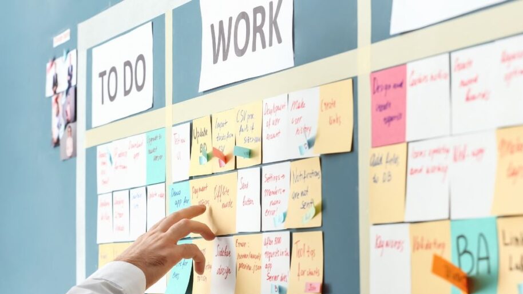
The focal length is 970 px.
the pink sticky note near column 388, row 105 maximum length - 3 inches.
depth of the white sticky note near column 520, row 78 - 34 inches.
